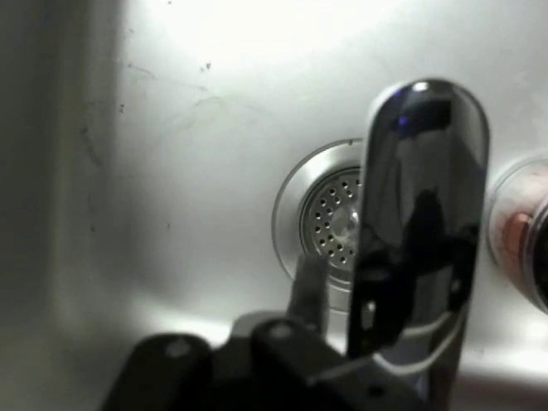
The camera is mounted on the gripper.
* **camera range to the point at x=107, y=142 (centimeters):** 40.2
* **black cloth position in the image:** black cloth not visible
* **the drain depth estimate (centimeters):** 40.7
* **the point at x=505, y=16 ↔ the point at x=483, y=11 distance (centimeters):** 1.5
